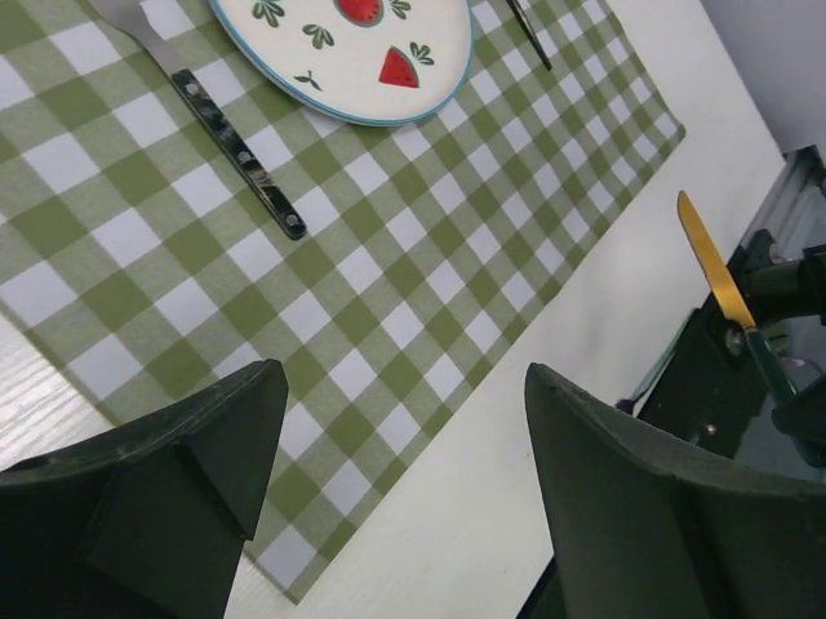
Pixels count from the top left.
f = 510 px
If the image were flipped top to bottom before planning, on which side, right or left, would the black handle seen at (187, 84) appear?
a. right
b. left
b.
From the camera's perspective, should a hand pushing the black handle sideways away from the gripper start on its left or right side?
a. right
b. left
a.
